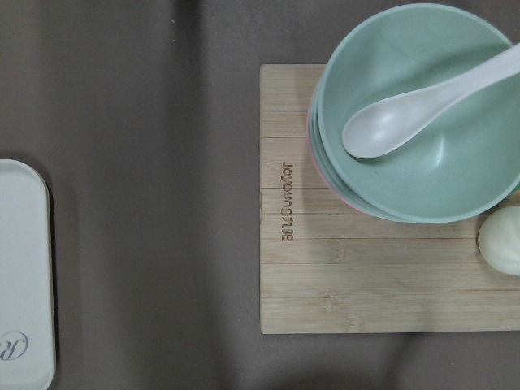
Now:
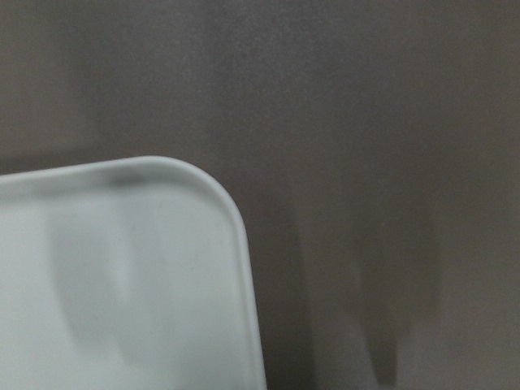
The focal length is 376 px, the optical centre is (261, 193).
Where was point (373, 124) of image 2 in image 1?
[115, 155]
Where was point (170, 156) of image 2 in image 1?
[25, 159]
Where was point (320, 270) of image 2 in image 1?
[87, 218]
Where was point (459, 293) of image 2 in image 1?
[148, 235]
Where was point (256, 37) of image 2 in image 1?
[67, 112]
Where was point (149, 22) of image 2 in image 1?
[22, 100]
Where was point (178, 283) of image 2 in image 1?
[22, 216]
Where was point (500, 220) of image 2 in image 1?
[169, 204]
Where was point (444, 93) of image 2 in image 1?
[147, 145]
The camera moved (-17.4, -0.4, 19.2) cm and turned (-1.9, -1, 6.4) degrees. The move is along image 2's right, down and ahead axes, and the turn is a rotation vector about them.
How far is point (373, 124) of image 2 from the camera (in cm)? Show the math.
In image 1: (115, 155)
Lens distortion: small
With the camera's turn undone = (115, 155) rotated by (1.9, 1, -6.4) degrees = (118, 159)
Parallax in x = 118 − 373 = -255 px
Pixels from centre = 118 − 261 = -143 px
Depth = (focal length × move right − pixels from centre × move ahead) ÷ parallax = (376 × (-17.4) − (-143) × 19.2) ÷ (-255) = (-6542.4 − (-2745.6)) ÷ (-255) = -3796.8 ÷ (-255) = 14.9 cm
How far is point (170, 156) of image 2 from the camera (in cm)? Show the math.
In image 1: (25, 159)
Lens distortion: small
With the camera's turn undone = (25, 159) rotated by (1.9, 1, -6.4) degrees = (31, 173)
Parallax in x = 31 − 170 = -139 px
Pixels from centre = 31 − 261 = -230 px
Depth = (focal length × move right − pixels from centre × move ahead) ÷ parallax = (376 × (-17.4) − (-230) × 19.2) ÷ (-139) = (-6542.4 − (-4416)) ÷ (-139) = -2126.4 ÷ (-139) = 15.3 cm
